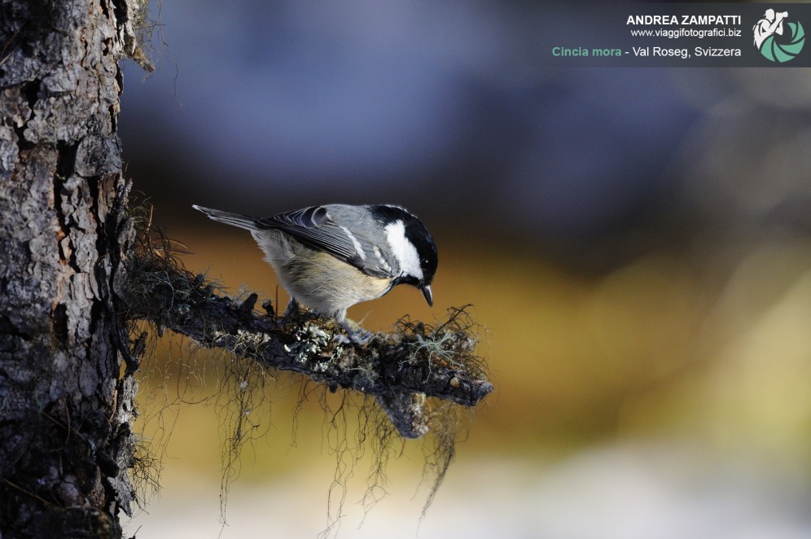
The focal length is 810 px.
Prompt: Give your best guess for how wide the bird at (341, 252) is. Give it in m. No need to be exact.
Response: Around 0.05 m

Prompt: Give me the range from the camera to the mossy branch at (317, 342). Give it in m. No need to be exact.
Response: Around 0.30 m

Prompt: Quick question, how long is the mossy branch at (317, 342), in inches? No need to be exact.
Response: Around 5 in

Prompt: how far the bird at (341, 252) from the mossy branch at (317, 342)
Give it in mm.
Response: Around 58 mm

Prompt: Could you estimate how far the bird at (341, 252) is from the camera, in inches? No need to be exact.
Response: Around 14 in

